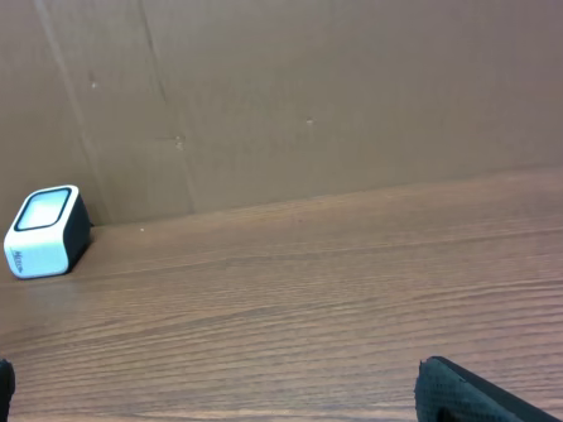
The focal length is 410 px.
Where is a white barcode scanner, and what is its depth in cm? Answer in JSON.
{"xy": [47, 239], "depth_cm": 54.3}
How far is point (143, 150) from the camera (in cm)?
62.9
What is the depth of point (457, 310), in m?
0.350
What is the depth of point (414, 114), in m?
0.548
